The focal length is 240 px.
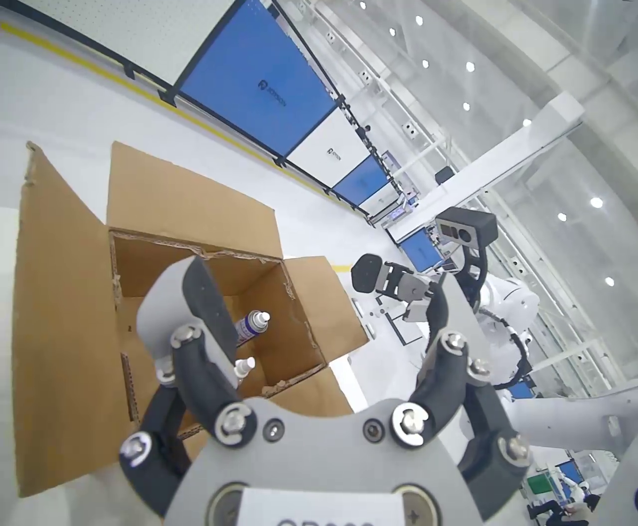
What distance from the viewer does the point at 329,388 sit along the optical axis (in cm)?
40.0

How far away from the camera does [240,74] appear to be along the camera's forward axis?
1978 mm

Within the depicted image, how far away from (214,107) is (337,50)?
5.110 metres

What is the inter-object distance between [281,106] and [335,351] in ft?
8.860

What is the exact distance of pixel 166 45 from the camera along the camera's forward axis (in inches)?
61.45

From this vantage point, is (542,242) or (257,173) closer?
(257,173)

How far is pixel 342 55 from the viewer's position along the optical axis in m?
5.470

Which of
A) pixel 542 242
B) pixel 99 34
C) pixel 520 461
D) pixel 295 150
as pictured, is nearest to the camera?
pixel 520 461

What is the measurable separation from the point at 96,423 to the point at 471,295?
1.309 ft

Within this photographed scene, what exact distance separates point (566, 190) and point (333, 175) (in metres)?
4.865

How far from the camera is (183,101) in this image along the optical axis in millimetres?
2017

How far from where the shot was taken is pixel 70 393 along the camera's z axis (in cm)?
13.3

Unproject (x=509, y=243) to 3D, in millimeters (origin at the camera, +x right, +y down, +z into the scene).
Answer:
(4940, -536, 6158)

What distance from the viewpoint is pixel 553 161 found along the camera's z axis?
4.481 meters

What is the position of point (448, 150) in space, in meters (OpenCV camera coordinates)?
(3.141, -2.841, 5.865)

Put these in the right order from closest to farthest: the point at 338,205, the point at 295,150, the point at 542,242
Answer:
the point at 295,150 → the point at 338,205 → the point at 542,242

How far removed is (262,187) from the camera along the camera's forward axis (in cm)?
243.8

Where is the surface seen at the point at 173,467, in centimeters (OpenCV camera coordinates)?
(-4.3, 5.9, 6.4)

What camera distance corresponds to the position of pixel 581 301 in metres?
4.991

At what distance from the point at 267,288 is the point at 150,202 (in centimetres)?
27.2

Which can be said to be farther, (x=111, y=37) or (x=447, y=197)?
(x=447, y=197)

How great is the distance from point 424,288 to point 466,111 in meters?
7.036

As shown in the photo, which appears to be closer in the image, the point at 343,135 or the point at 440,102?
the point at 343,135
